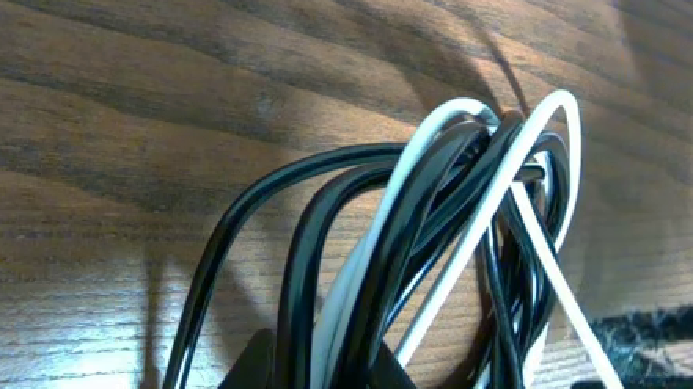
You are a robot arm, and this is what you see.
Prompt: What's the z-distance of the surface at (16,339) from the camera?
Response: about 10.2 centimeters

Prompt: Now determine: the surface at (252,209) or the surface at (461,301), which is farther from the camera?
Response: the surface at (461,301)

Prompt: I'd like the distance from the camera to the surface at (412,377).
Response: about 16.0 centimeters

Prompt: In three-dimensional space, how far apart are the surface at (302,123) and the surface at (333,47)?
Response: about 2.2 centimeters

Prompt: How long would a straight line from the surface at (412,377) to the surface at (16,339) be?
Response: about 10.8 centimeters

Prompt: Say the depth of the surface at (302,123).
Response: about 12.9 centimeters

